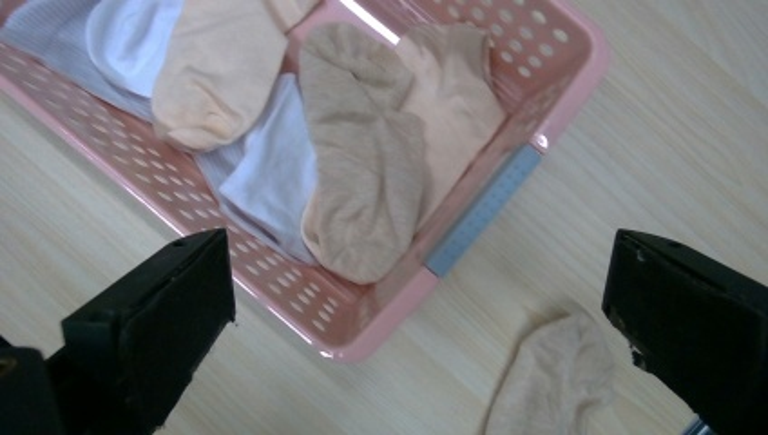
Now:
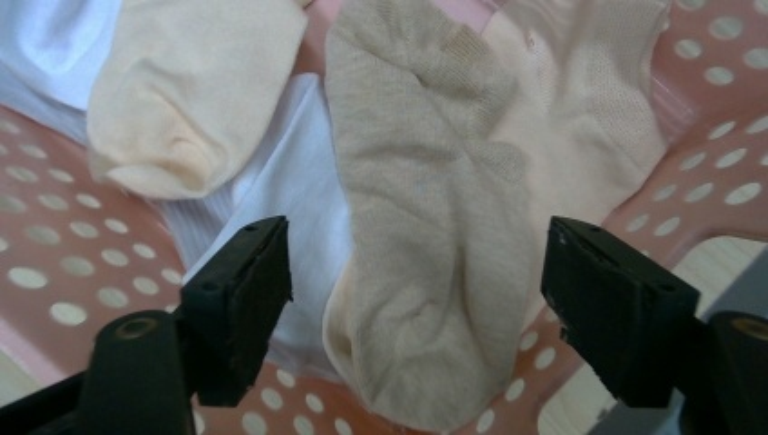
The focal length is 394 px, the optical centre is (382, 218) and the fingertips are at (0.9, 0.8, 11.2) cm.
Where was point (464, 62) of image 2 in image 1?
[382, 65]
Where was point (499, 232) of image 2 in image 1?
[402, 162]
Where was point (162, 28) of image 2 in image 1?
[199, 46]
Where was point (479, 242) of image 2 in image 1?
[391, 168]
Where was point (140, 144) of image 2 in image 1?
[187, 116]
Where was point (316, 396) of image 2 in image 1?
[297, 269]
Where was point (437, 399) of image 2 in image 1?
[370, 263]
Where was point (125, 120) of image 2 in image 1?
[178, 102]
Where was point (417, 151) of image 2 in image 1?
[354, 116]
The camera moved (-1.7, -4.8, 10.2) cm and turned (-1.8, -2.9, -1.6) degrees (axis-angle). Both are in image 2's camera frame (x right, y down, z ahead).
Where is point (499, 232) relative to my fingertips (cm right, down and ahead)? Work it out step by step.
Same point in image 1: (402, 162)
Lens distortion: small
With the camera's turn undone = (402, 162) rotated by (1.8, 2.9, 1.6) degrees = (424, 150)
Shift in y = 150 − 232 = -82 px
Pixels from centre = 150 − 218 = -68 px
Depth = (focal length × move down − pixels from centre × move ahead) / shift = (394 × (-4.8) − (-68) × 10.2) / (-82) = (-1891.2 − (-693.6)) / (-82) = -1197.6 / (-82) = 14.6 cm
Right of the camera = (x − centre x) × depth / focal length = (499 − 382) × 14.6 / 394 = 4.3 cm
Down from the camera = (y − centre y) × depth / focal length = (232 − 218) × 14.6 / 394 = 0.5 cm
From the fingertips = (right, down, depth) − fingertips = (4.3, 0.5, 14.6) − (0.9, 0.8, 11.2) = (3.4, -0.3, 3.4) cm
Between the fingers? no
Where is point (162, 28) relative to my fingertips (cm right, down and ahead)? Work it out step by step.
Same point in image 1: (199, 46)
Lens distortion: small
With the camera's turn undone = (199, 46) rotated by (1.8, 2.9, 1.6) degrees = (225, 30)
Shift in x = 225 − 162 = 63 px
Pixels from centre = 225 − 382 = -157 px
Depth = (focal length × move right − pixels from centre × move ahead) / shift = (394 × (-1.7) − (-157) × 10.2) / 63 = (-669.8 − (-1601.4)) / 63 = 931.6 / 63 = 14.8 cm
Right of the camera = (x − centre x) × depth / focal length = (162 − 382) × 14.8 / 394 = -8.3 cm
Down from the camera = (y − centre y) × depth / focal length = (28 − 218) × 14.8 / 394 = -7.1 cm
From the fingertips = (right, down, depth) − fingertips = (-8.3, -7.1, 14.8) − (0.9, 0.8, 11.2) = (-9.2, -7.9, 3.6) cm
Between the fingers? no
